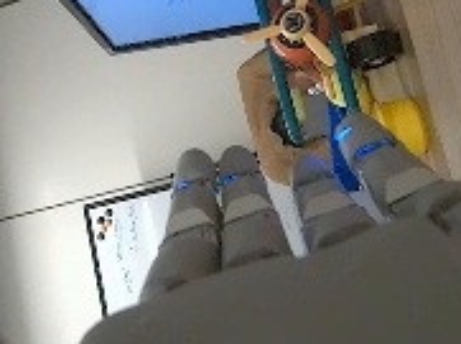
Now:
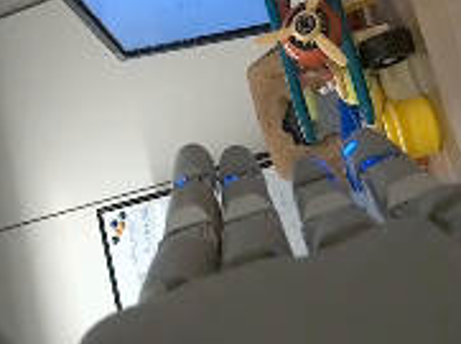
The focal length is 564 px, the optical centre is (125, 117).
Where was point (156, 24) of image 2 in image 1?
[146, 19]
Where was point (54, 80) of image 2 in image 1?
[44, 74]
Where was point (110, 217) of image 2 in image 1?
[97, 214]
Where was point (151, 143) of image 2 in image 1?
[140, 141]
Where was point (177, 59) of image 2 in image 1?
[166, 56]
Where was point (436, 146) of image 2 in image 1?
[423, 150]
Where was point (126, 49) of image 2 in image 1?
[115, 44]
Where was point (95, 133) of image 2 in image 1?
[84, 129]
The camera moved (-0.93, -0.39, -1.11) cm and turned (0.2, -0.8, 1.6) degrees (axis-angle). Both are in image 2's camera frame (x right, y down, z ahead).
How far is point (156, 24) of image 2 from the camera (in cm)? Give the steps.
Match in image 1: (146, 19)
Lens distortion: small, but non-square pixels can throw off triangulation
Estimated depth ≈ 103.6 cm
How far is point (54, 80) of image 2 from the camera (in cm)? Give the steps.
Match in image 1: (44, 74)
Lens distortion: small
With the camera's turn undone = (44, 74) rotated by (-0.2, 0.8, -1.6) degrees = (51, 78)
Disparity in x = 51 - 54 = -3 px, too small to triangulate
Estimated depth ≈ 248.2 cm
